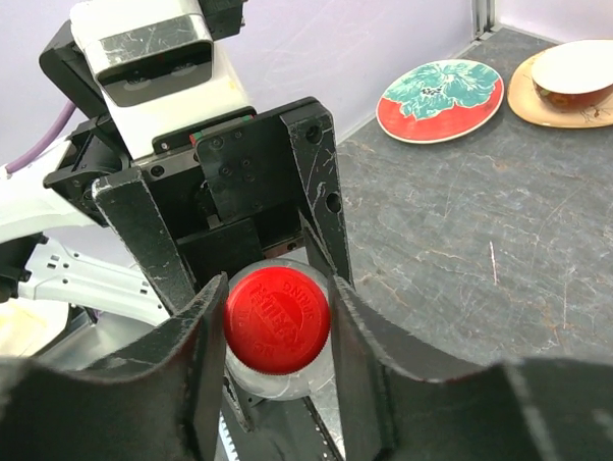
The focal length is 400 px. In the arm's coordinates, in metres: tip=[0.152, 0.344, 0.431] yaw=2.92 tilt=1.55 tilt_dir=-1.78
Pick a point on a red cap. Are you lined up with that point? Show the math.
Red cap: pixel (274, 322)
Where the gripper would land if it went straight down: (429, 459)
Error right in the picture ≈ 0.008 m (measured parallel to the ground, though from here the point appears left of the landing spot)
Error up in the picture ≈ -0.028 m (measured parallel to the ground, though from here the point appears above the landing spot)
Picture right, in the arm's axes = (cos(yaw), sin(yaw)) = (cos(2.92), sin(2.92)) = (-0.976, 0.220)
Picture up, in the arm's axes = (-sin(yaw), cos(yaw)) = (-0.220, -0.976)
Move = error right · picture right + error up · picture up = 0.008 · (-0.976, 0.220) + (-0.028) · (-0.220, -0.976) = (-0.002, 0.029) m
Goal = tip + move = (0.152, 0.344) + (-0.002, 0.029) = (0.150, 0.373) m
Distance to move = √((-0.002)² + 0.029²) = 0.029 m
Lined up (within 0.02 m)? 0.029 ≥ 0.02, so no
